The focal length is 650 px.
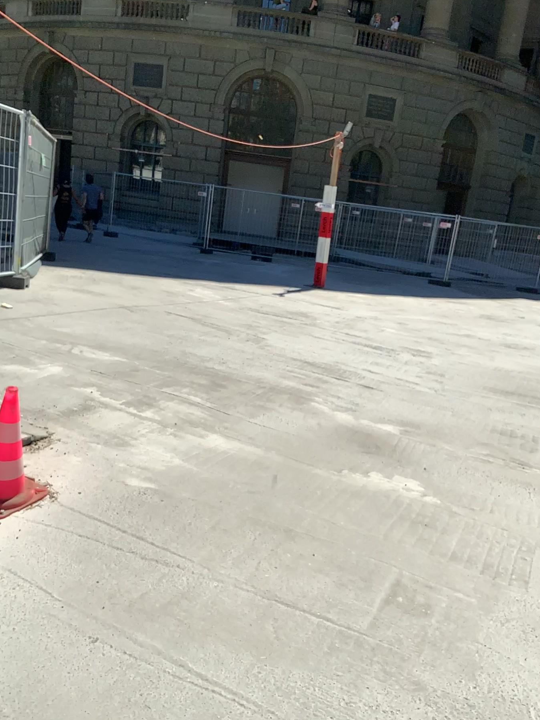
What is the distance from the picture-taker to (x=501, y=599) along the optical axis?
234 cm

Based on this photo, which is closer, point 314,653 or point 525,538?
point 314,653

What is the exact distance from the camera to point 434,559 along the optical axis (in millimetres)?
2563

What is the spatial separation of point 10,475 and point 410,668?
1668 millimetres

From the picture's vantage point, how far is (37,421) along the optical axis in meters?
3.45

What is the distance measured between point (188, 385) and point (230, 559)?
224 centimetres

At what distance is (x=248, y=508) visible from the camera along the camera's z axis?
110 inches

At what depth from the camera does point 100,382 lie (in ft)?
14.1

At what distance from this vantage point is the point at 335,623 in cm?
211

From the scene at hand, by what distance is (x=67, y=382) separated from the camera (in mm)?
4162

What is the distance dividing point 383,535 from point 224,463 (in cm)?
92

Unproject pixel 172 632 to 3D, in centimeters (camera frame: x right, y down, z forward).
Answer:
(-30, 84, 198)

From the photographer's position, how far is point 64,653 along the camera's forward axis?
1.86 metres

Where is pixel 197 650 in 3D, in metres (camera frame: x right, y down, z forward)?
(-0.22, 0.86, 1.92)

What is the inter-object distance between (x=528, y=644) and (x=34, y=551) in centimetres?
172

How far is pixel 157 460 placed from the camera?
3192 millimetres

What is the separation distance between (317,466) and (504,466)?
120cm

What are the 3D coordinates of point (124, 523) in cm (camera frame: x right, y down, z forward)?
(-58, 65, 256)

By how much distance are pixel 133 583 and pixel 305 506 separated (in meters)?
0.94
